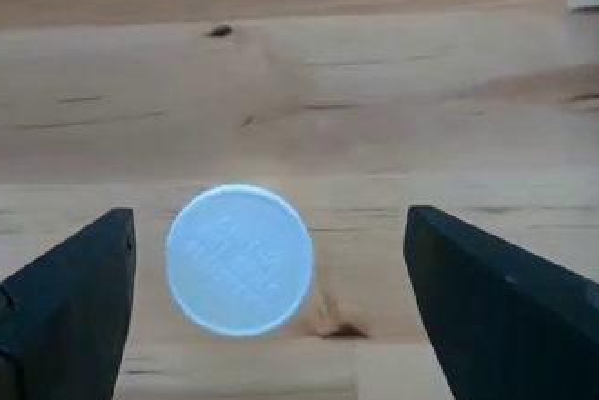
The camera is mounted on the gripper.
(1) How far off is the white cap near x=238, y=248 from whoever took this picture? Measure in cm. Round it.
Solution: about 10 cm
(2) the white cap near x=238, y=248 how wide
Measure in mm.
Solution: about 26 mm
